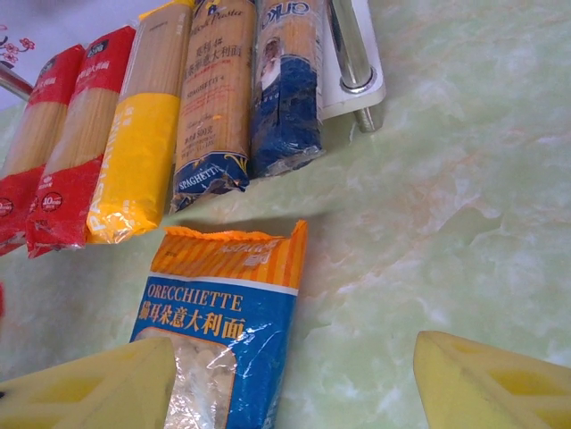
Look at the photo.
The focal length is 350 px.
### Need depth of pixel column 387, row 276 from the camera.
29.0 cm, roughly.

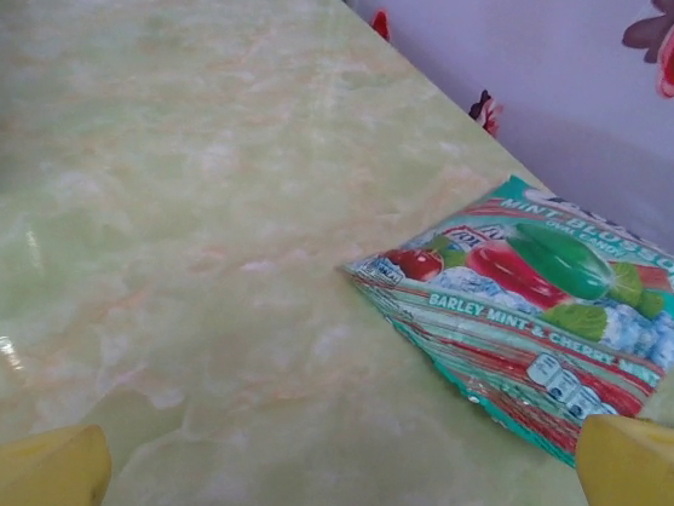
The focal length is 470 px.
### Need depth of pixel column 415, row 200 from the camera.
28.9 cm, roughly.

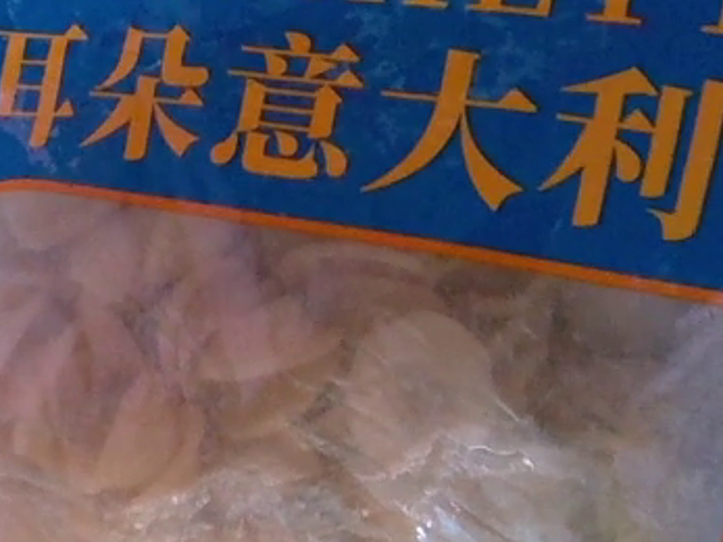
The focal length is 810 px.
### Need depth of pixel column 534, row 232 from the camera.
8.8 cm, roughly.

